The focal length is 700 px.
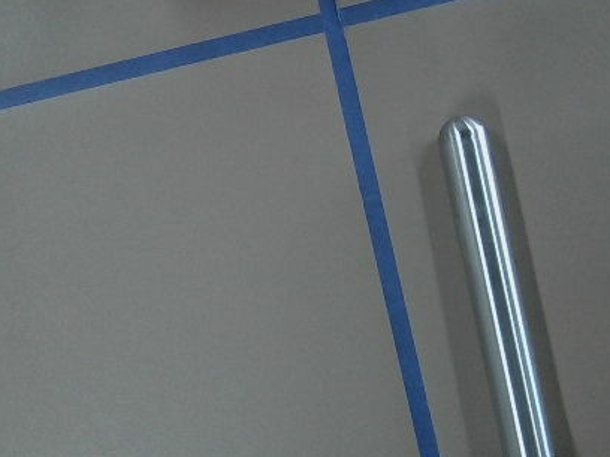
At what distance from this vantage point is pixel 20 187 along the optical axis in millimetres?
364

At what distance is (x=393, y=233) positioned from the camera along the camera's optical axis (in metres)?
0.36

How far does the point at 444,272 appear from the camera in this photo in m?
0.36

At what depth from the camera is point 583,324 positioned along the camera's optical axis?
35.4 centimetres

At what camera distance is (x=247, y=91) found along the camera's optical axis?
0.36 meters

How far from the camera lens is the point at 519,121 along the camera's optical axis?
351mm

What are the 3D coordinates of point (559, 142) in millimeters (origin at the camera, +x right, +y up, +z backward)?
(129, 43, -351)

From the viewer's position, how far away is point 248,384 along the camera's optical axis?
363 mm

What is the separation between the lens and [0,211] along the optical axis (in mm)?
365

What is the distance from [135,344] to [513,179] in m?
0.21

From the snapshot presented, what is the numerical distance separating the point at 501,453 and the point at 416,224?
4.97 inches

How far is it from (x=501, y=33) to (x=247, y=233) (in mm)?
164

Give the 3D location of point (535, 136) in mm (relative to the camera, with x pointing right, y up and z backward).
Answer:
(117, 47, -351)

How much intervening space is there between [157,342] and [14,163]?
12.0 centimetres

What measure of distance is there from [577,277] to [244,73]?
0.20 meters

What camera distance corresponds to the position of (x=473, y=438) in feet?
1.18

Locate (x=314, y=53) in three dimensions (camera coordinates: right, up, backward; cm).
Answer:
(0.5, 9.0, -35.5)

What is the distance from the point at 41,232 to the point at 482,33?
249mm
